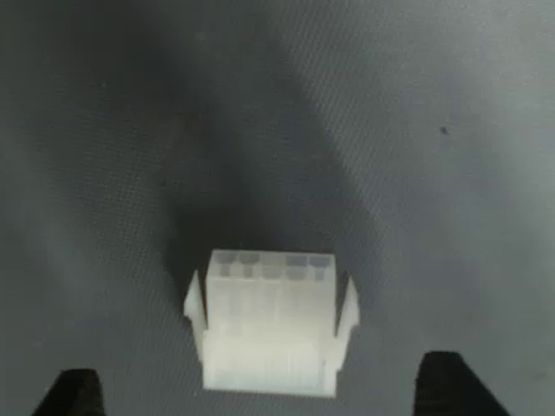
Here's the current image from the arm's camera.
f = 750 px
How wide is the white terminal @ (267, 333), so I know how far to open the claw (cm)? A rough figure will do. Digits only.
3
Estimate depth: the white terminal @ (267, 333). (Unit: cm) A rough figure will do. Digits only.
13
